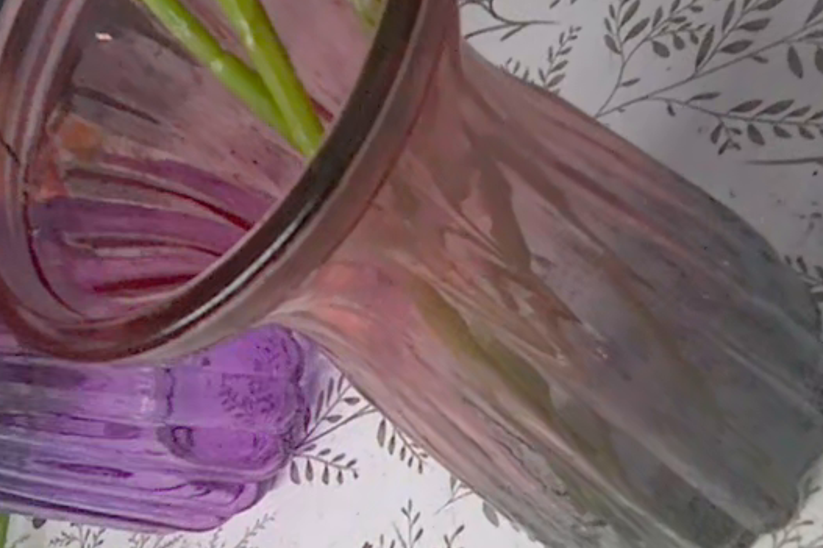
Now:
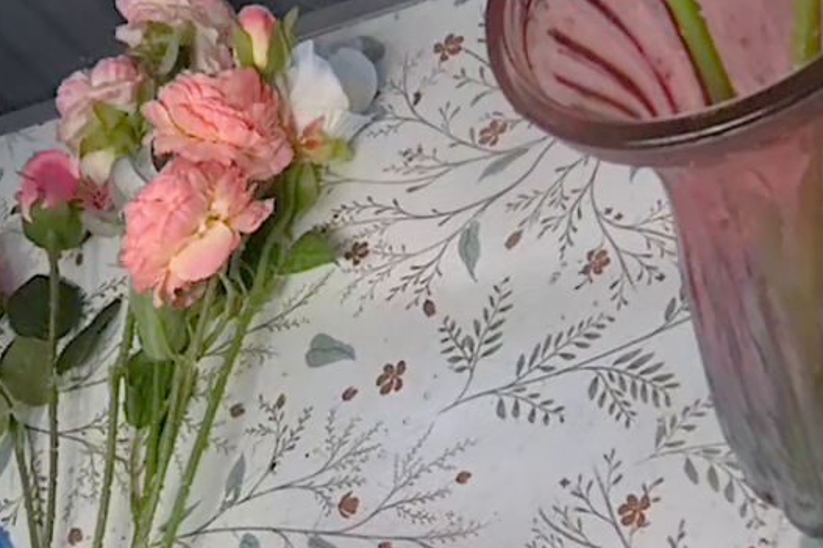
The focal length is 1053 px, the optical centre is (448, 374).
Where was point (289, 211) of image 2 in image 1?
hidden
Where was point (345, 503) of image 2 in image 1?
out of view
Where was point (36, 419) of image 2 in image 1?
out of view
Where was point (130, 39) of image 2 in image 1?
out of view
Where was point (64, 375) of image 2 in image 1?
out of view
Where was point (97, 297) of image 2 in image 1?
out of view
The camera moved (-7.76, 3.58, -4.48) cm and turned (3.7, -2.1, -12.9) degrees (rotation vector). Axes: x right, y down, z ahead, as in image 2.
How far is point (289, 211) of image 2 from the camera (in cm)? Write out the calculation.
Match in image 1: hidden, so can't triangulate
Depth ≈ 56.6 cm
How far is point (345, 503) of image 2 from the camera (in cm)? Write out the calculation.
Match in image 1: out of view, so can't triangulate
Depth ≈ 47.5 cm
